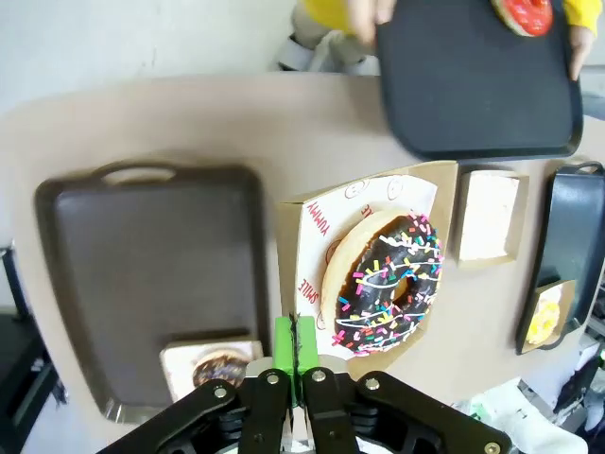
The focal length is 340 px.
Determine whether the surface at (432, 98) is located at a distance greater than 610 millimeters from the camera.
No.
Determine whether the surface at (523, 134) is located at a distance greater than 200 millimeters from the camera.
Yes.
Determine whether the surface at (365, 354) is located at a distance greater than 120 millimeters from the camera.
Yes.
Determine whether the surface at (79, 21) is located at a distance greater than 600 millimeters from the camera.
Yes.
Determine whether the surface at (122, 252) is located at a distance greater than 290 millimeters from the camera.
Yes.
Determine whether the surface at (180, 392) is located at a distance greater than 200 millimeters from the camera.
Yes.
